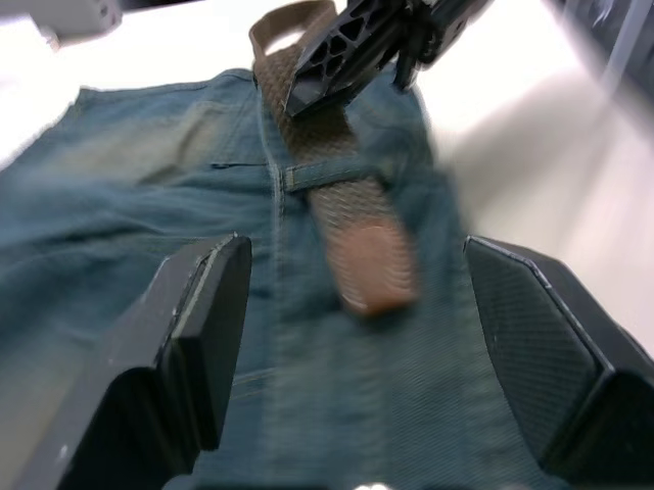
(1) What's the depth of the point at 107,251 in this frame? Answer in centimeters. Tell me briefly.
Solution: Looking through the camera, the point at 107,251 is about 23.5cm away.
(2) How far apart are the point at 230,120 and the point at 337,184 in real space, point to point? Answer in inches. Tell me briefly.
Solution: Straight-line distance, the point at 230,120 to the point at 337,184: 6.4in.
